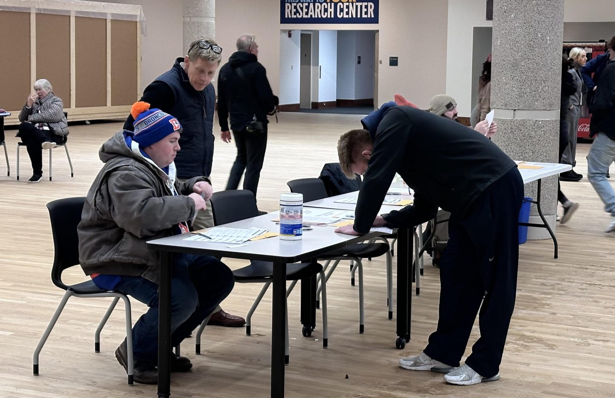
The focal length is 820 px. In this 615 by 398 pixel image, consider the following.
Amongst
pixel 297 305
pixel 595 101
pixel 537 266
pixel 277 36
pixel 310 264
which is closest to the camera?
pixel 310 264

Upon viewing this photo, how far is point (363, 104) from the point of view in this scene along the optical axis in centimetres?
2717

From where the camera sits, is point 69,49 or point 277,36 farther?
point 277,36

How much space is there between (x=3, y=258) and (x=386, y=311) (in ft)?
9.87

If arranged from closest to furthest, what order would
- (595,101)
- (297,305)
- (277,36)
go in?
(297,305) → (595,101) → (277,36)

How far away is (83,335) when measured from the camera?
4.38 m

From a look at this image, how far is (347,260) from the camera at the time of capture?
6.65 metres

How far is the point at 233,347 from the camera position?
4238mm

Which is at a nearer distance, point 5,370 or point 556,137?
point 5,370

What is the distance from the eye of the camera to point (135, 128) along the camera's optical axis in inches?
142

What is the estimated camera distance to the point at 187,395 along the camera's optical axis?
11.7 feet

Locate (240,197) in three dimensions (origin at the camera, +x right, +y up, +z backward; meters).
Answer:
(-0.36, 0.01, -4.45)

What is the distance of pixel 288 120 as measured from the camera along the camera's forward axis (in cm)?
2047

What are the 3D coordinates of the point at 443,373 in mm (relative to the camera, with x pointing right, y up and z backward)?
(645, -828, -3891)

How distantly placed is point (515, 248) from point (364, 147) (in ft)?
2.75

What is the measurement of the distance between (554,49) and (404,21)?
14448mm

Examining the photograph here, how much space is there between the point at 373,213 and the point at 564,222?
4972mm

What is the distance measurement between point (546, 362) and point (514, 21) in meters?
3.62

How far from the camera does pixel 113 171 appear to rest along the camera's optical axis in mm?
3480

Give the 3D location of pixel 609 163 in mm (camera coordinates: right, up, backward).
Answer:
(2755, 320, -7473)

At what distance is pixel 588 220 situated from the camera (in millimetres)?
8070

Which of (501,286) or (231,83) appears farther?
(231,83)

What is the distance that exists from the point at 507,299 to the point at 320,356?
102cm
